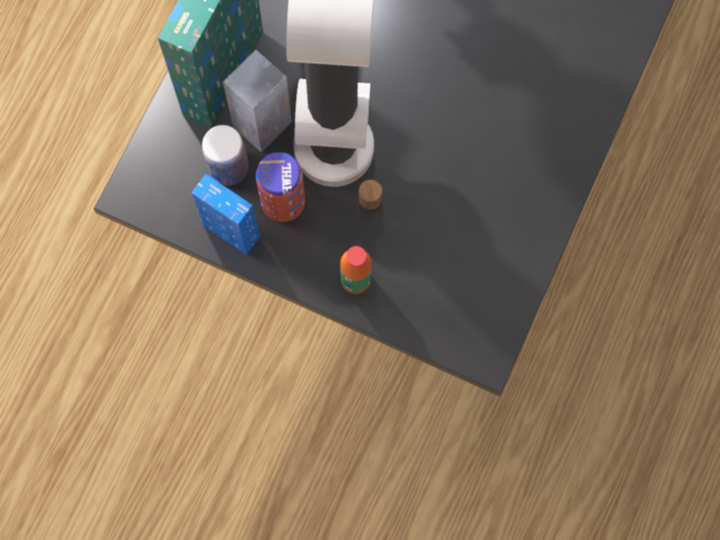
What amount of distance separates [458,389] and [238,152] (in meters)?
1.057

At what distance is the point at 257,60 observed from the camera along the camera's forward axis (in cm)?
209.6

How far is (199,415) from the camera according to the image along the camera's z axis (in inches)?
117.63

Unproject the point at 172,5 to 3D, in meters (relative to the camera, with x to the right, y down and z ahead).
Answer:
(-0.447, -0.630, 3.237)

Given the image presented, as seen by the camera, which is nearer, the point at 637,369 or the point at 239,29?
the point at 239,29

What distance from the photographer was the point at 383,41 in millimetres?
2320

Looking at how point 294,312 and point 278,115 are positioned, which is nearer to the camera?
point 278,115

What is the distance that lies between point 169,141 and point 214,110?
0.097m

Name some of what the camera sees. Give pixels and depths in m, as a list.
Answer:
- box (207,51): 2.053 m
- jar (280,186): 2.094 m

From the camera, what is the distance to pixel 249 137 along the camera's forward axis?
2248 millimetres

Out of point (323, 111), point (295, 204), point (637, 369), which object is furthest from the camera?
point (637, 369)

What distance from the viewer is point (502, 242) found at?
2.231 metres

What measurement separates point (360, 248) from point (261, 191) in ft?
0.607

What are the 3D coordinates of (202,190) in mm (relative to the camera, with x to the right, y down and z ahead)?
(-240, -121, 2067)

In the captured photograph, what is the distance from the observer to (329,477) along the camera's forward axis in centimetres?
295.6

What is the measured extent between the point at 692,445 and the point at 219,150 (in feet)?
4.570

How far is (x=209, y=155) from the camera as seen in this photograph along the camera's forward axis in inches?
84.28

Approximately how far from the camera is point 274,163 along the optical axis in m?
2.103
